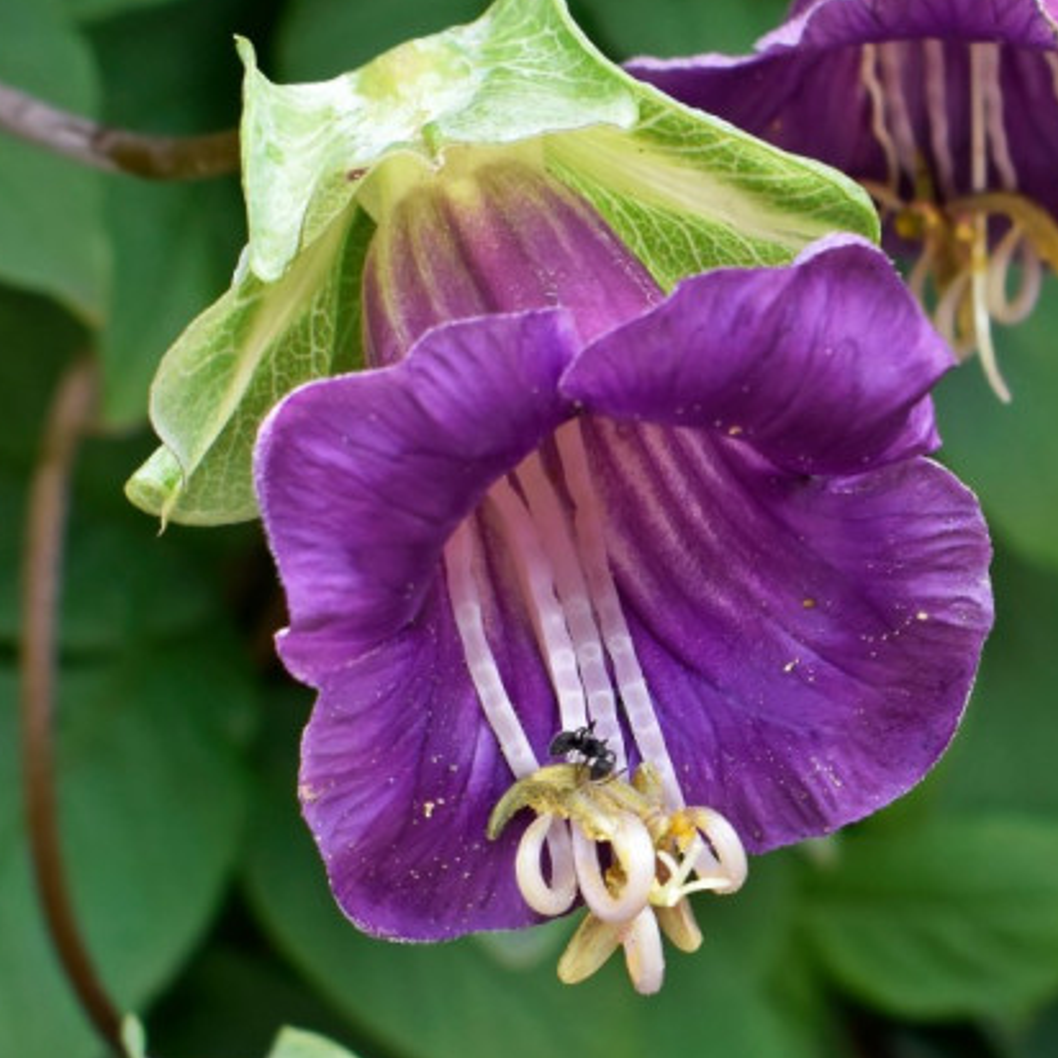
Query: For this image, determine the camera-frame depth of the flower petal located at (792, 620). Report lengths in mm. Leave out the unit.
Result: 268
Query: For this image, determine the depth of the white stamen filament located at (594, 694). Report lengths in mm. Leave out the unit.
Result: 265
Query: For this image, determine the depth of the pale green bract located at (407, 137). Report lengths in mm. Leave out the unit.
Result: 256
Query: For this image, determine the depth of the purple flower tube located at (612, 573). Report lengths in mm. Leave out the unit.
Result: 271
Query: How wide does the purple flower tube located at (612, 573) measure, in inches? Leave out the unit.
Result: 1.9
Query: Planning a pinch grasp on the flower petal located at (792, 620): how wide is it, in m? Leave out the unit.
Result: 0.026
